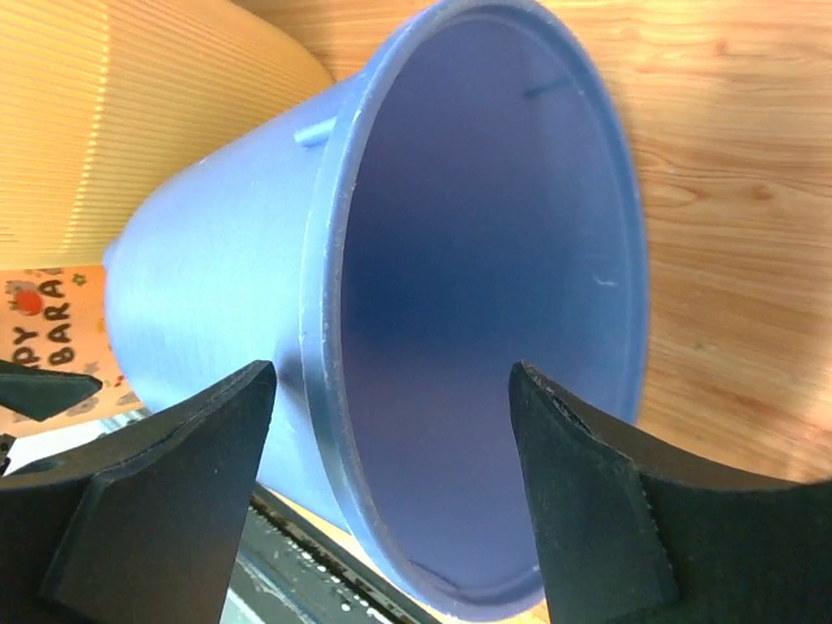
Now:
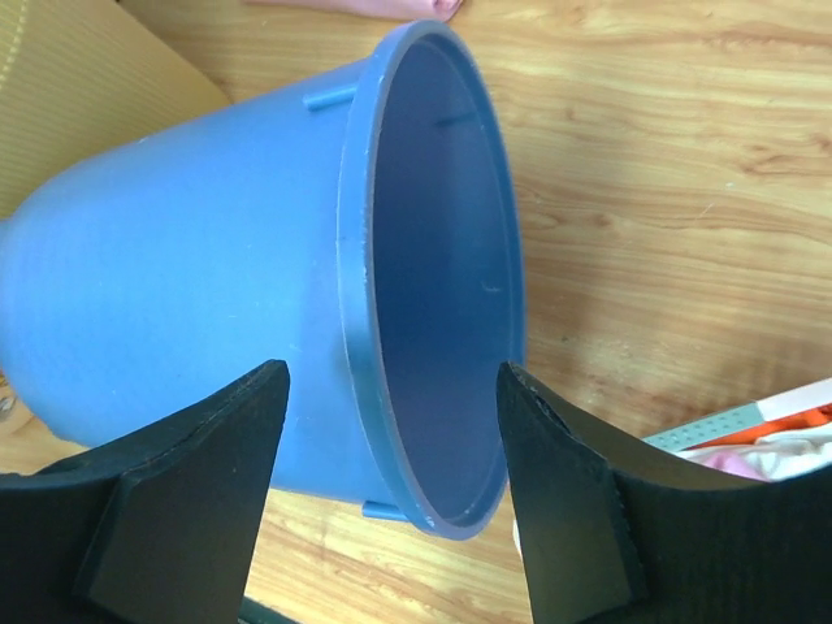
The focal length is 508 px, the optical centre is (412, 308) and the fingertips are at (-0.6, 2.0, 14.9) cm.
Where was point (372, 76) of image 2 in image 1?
[351, 107]
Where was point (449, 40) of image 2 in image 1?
[506, 6]
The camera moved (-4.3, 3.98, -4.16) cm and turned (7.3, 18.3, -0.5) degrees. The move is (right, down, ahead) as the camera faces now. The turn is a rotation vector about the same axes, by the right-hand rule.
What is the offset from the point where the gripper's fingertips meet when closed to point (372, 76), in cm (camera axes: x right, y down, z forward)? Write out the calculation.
In image 1: (351, 107)
Lens distortion: small
Corrected for the turn = (351, 107) rotated by (-7.3, -18.3, 0.5) degrees = (182, 163)
Parallax in x = 182 - 372 = -190 px
Pixels from centre = 182 - 412 = -230 px
Depth = (focal length * move right - pixels from centre * move ahead) / parallax = (508 * (-4.3) - (-230) * (-4.16)) / (-190) = (-2184.4 - 956.8) / (-190) = -3141.2 / (-190) = 16.5 cm
Right of the camera = (x - centre x) * depth / focal length = (372 - 412) * 16.5 / 508 = -1.3 cm
Down from the camera = (y - centre y) * depth / focal length = (76 - 308) * 16.5 / 508 = -7.5 cm
Offset = (right, down, depth) - fingertips = (-1.3, -7.5, 16.5) - (-0.6, 2.0, 14.9) = (-0.7, -9.5, 1.6) cm
Would closing now pinch that exact spot? no
